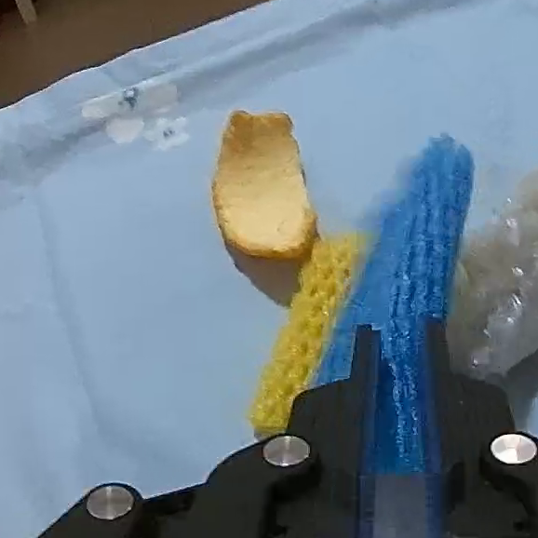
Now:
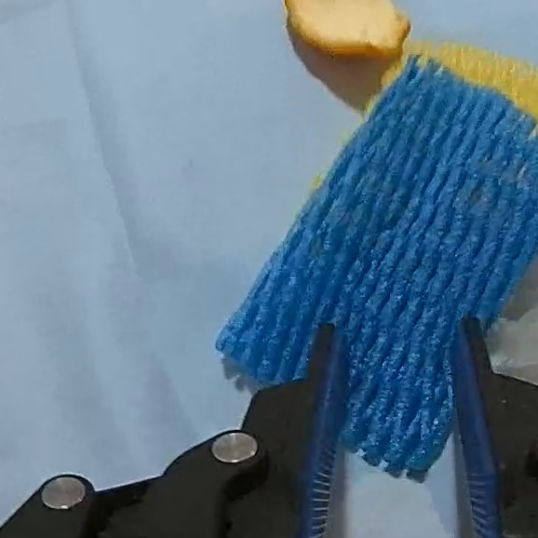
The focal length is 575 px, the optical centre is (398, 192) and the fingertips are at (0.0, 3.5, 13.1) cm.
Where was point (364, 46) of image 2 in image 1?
[275, 251]
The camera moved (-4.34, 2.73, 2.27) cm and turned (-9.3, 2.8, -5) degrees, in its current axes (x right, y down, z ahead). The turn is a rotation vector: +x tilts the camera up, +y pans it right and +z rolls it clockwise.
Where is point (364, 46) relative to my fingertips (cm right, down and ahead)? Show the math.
Match in image 1: (275, 251)
Lens distortion: small
With the camera's turn undone = (275, 251) rotated by (9.3, -2.8, 5) degrees = (245, 145)
Disparity in x = 245 - 364 = -119 px
Pixels from centre = 245 - 398 = -153 px
Depth = (focal length * move right - pixels from centre * move ahead) / disparity = (575 * (-4.34) - (-153) * 2.27) / (-119) = (-2495.5 - (-347.31)) / (-119) = -2148.19 / (-119) = 18.1 cm
Right of the camera = (x - centre x) * depth / focal length = (364 - 398) * 18.1 / 575 = -1.1 cm
Down from the camera = (y - centre y) * depth / focal length = (46 - 192) * 18.1 / 575 = -4.6 cm
Offset = (right, down, depth) - fingertips = (-1.1, -4.6, 18.1) - (0.0, 3.5, 13.1) = (-1.1, -8.1, 5.0) cm
Is that point where the fingertips would close? no
